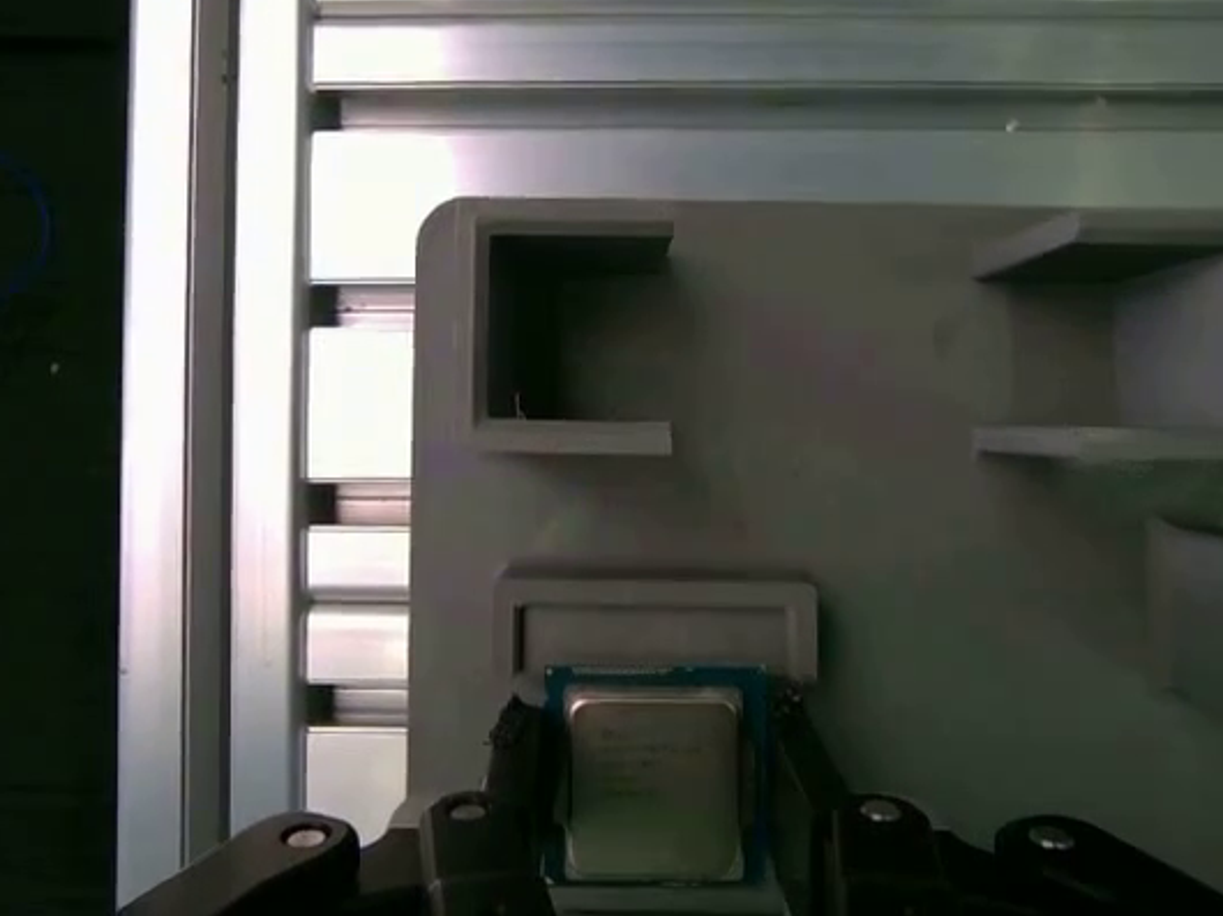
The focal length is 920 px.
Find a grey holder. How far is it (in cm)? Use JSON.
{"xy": [1171, 308], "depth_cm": 15.7}
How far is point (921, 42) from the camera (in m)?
0.18
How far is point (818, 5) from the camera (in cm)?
18.6
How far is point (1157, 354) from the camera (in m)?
0.16
